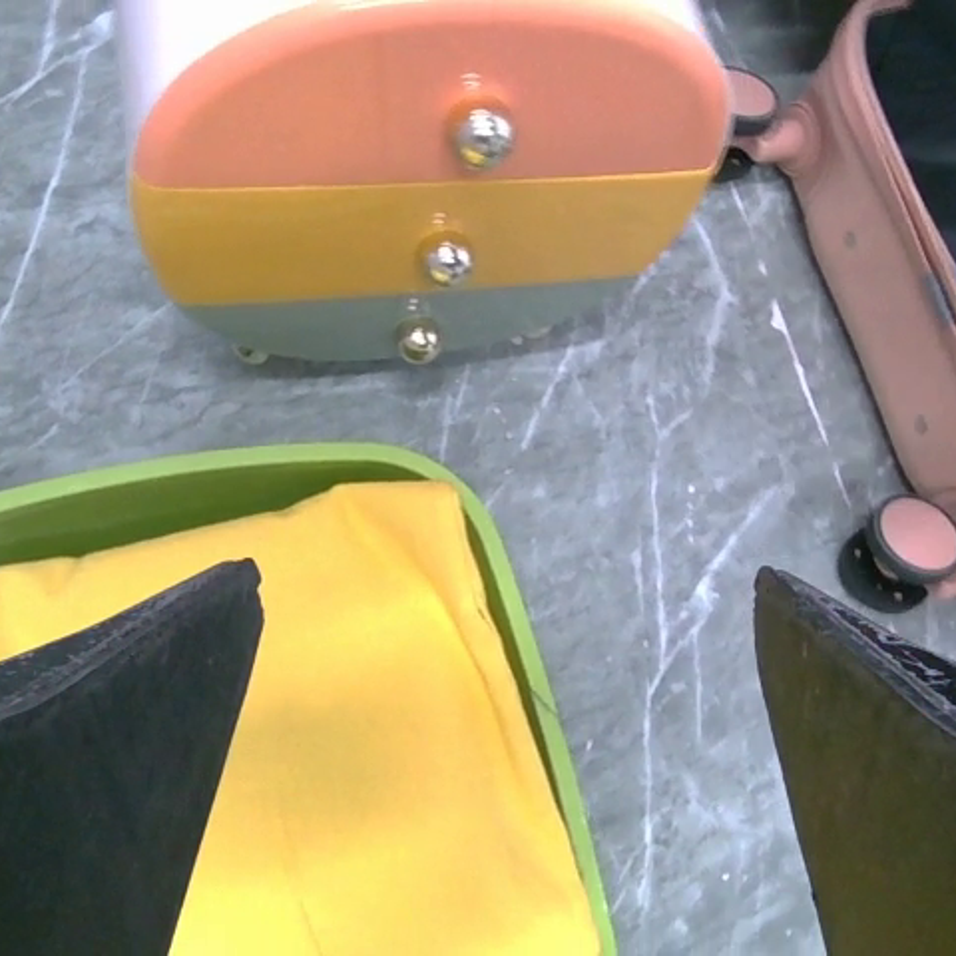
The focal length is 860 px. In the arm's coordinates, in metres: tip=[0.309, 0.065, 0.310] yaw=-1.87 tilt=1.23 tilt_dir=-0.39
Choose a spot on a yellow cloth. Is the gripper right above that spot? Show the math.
Yellow cloth: at (383, 847)
Spot straight below the gripper: (398, 695)
Gap right in the picture ≈ -0.003 m
Gap up in the picture ≈ -0.056 m
Picture right, in the arm's axes = (cos(yaw), sin(yaw)) = (cos(-1.87), sin(-1.87)) = (-0.295, -0.956)
Picture up, in the arm's axes = (-sin(yaw), cos(yaw)) = (0.956, -0.295)
Move = gap right × picture right + gap up × picture up = -0.003 × (-0.295, -0.956) + (-0.056) × (0.956, -0.295) = (-0.053, 0.019) m
New position = tip + move = (0.309, 0.065) + (-0.053, 0.019) = (0.256, 0.084) m
Length of the move = √((-0.053)² + 0.019²) = 0.056 m
Lined up (within 0.02 m)? 0.056 ≥ 0.02, so no
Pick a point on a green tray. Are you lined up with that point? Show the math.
Green tray: at (102, 508)
Spot straight below the gripper: (398, 695)
Gap right in the picture ≈ -0.125 m
Gap up in the picture ≈ 0.071 m
Picture right, in the arm's axes = (cos(yaw), sin(yaw)) = (cos(-1.87), sin(-1.87)) = (-0.295, -0.956)
Picture up, in the arm's axes = (-sin(yaw), cos(yaw)) = (0.956, -0.295)
Move = gap right × picture right + gap up × picture up = -0.125 × (-0.295, -0.956) + 0.071 × (0.956, -0.295) = (0.105, 0.099) m
New position = tip + move = (0.309, 0.065) + (0.105, 0.099) = (0.414, 0.164) m
Length of the move = √(0.105² + 0.099²) = 0.144 m
Lined up (within 0.02 m)? 0.144 ≥ 0.02, so no
